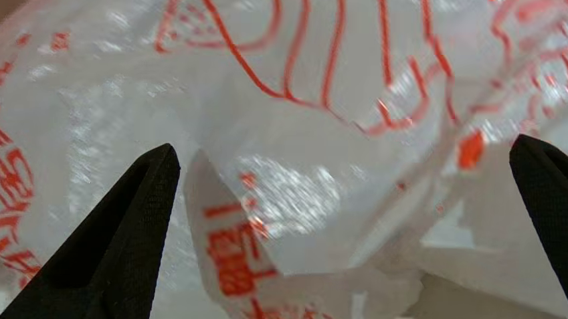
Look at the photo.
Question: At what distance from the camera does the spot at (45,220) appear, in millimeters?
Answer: The camera is 196 millimeters from the spot at (45,220).

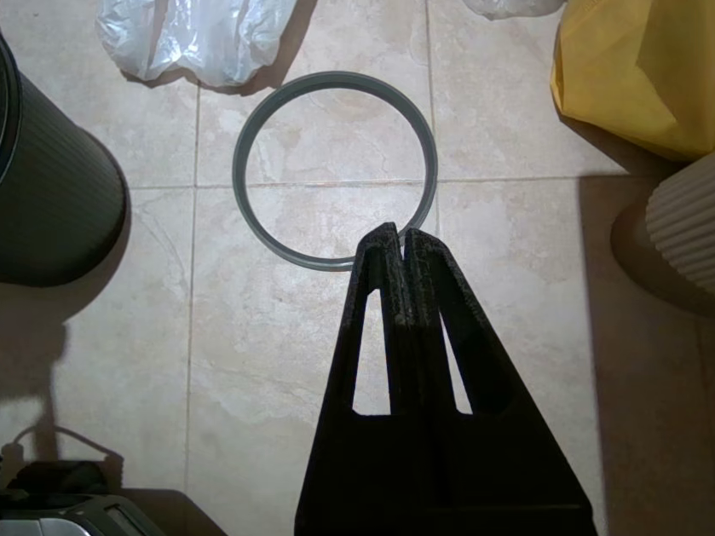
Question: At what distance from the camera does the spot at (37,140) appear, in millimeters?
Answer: The camera is 484 millimeters from the spot at (37,140).

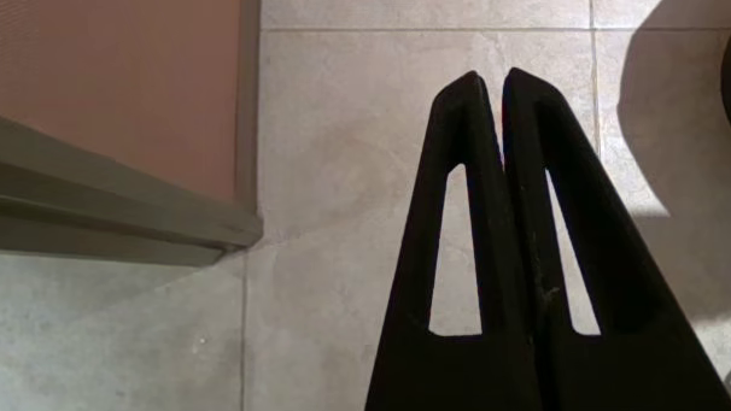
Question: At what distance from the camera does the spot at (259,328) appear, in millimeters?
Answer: The camera is 696 millimeters from the spot at (259,328).

